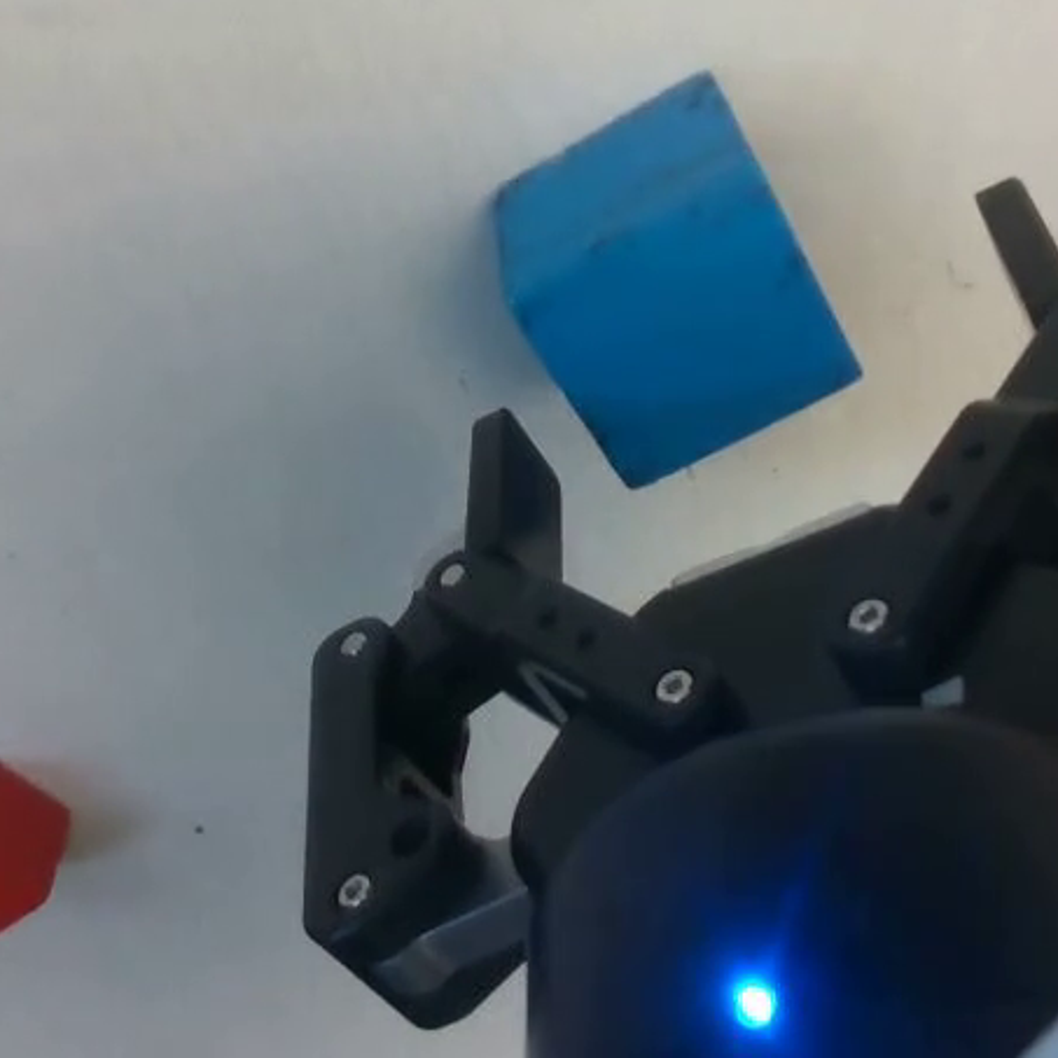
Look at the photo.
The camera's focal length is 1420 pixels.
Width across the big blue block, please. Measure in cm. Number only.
4.8
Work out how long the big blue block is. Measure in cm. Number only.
6.7
